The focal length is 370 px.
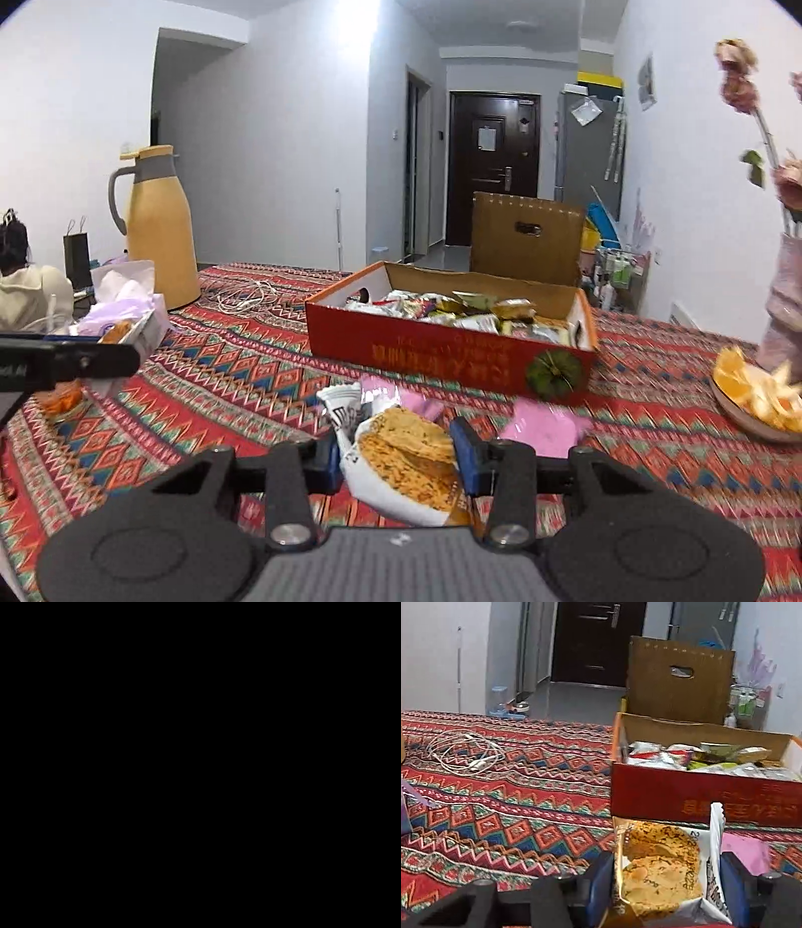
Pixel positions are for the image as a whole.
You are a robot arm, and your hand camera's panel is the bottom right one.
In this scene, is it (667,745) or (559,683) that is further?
(559,683)

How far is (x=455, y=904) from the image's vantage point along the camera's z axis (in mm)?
89

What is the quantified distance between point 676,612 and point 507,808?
291.5 centimetres

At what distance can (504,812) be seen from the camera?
43.3 cm

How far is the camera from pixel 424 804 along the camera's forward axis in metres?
0.424

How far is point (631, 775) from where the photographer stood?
0.417 m

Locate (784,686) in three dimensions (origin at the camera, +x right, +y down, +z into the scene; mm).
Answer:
(1008, -448, 1822)

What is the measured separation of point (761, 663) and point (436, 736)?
84.68 inches

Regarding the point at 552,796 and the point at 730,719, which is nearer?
the point at 552,796

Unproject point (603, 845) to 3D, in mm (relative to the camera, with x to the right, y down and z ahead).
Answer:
(1, 86, 384)

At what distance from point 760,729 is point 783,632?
2.053 ft

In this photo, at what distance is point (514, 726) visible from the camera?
730mm

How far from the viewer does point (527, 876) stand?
33.0 centimetres

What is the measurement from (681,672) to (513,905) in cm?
130.1

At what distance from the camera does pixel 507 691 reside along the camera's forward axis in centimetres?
333.8

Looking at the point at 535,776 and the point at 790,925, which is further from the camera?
the point at 535,776

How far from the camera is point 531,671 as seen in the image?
4125 millimetres
